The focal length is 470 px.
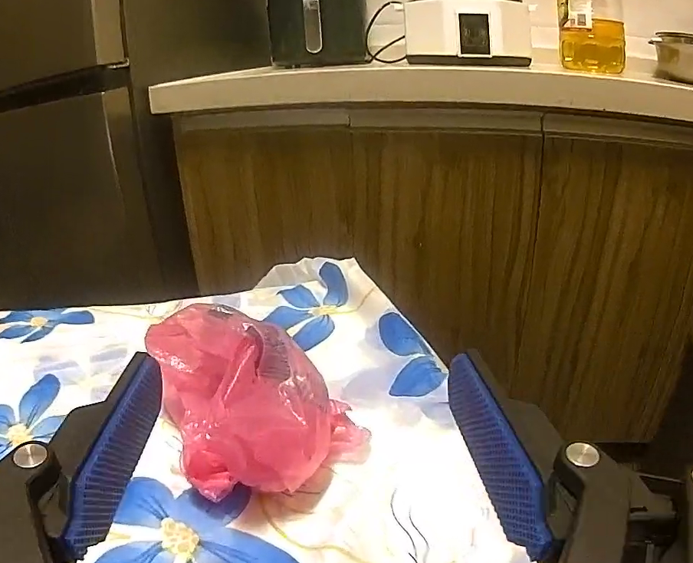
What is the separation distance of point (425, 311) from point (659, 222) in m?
0.422

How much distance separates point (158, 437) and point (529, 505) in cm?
21.0

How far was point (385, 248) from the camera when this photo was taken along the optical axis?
76.0 cm

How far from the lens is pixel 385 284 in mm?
790

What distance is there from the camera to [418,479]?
0.697 ft

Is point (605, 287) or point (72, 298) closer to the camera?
point (605, 287)

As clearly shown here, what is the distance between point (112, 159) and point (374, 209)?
16.64 inches

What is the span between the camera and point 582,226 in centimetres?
66.3

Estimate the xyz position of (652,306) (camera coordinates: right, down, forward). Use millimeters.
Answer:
(525, 53, 688)

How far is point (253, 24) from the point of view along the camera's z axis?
104.0cm

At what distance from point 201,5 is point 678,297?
3.484 ft

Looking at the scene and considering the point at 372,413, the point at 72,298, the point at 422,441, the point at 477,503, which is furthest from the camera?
the point at 72,298

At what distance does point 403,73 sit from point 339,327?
1.426ft

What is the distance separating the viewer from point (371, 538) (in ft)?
0.599

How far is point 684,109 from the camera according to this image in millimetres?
521

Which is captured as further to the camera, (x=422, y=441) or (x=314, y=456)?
(x=422, y=441)

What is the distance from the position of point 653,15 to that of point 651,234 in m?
0.720

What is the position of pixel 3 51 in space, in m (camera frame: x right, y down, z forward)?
(-0.607, -0.401, 0.606)

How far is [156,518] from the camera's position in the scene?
179 mm

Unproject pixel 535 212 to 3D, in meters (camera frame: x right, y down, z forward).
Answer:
(0.287, -0.100, 0.672)

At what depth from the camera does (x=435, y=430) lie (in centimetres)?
23.9

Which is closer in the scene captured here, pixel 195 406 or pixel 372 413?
pixel 195 406

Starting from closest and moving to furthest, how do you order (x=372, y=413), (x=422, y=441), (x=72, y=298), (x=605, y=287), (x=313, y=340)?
(x=422, y=441), (x=372, y=413), (x=313, y=340), (x=605, y=287), (x=72, y=298)
